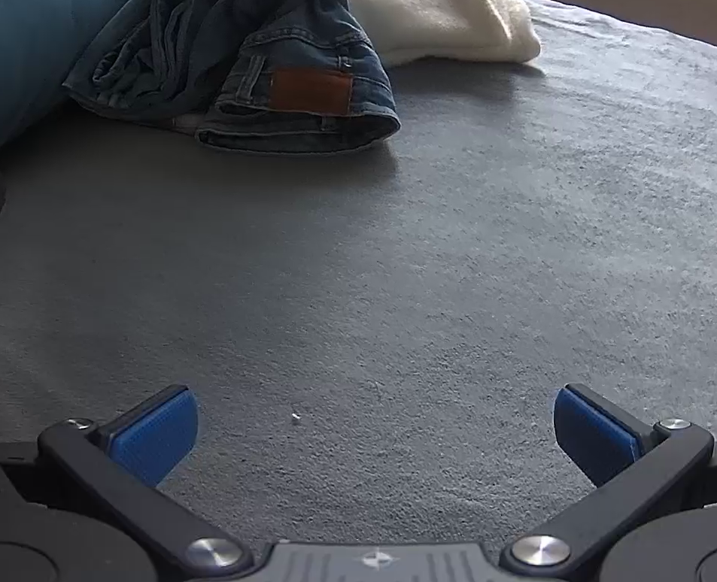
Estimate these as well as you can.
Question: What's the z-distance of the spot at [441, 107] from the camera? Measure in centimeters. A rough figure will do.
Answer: 50 centimeters

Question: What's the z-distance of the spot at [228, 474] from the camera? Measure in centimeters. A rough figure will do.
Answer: 27 centimeters

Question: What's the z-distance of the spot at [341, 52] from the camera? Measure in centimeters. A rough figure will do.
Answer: 43 centimeters

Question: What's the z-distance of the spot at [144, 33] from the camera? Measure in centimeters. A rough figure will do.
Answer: 44 centimeters

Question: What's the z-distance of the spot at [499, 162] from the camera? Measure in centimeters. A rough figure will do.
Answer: 44 centimeters

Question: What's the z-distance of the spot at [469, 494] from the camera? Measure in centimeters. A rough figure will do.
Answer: 26 centimeters

